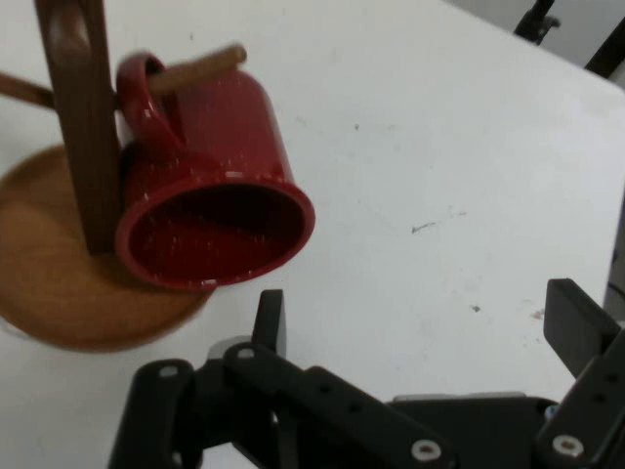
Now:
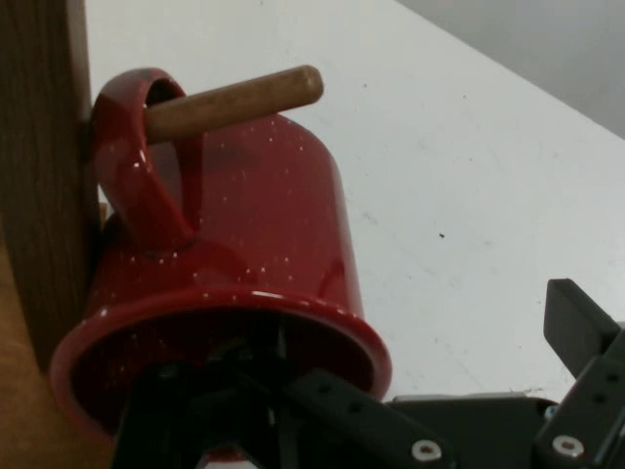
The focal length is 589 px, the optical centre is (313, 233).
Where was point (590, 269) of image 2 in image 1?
[467, 138]
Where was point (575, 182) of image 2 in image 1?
[457, 71]
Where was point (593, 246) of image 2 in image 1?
[469, 120]
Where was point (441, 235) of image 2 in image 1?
[356, 125]
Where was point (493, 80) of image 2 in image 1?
out of view
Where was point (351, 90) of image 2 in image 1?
[274, 16]
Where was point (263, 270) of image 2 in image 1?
[229, 162]
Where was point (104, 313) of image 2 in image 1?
[146, 196]
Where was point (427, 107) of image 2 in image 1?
[337, 23]
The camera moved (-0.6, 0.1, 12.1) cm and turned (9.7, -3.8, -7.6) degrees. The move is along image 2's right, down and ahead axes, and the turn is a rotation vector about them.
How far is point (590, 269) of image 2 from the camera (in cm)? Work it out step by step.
In image 1: (467, 138)
Lens distortion: small
With the camera's turn undone = (467, 138) rotated by (-9.7, 3.8, 7.6) degrees = (513, 261)
Parallax in x = 513 - 590 = -77 px
Pixels from centre = 513 - 313 = 200 px
Depth = (focal length × move right - pixels from centre × move ahead) / parallax = (589 × (-0.6) - 200 × 12.1) / (-77) = (-353.4 - 2420) / (-77) = -2773.4 / (-77) = 36.0 cm
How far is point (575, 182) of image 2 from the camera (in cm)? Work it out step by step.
In image 1: (457, 71)
Lens distortion: small
With the camera's turn undone = (457, 71) rotated by (-9.7, 3.8, 7.6) degrees = (508, 195)
Parallax in x = 508 - 575 = -67 px
Pixels from centre = 508 - 313 = 195 px
Depth = (focal length × move right - pixels from centre × move ahead) / parallax = (589 × (-0.6) - 195 × 12.1) / (-67) = (-353.4 - 2359.5) / (-67) = -2712.9 / (-67) = 40.5 cm
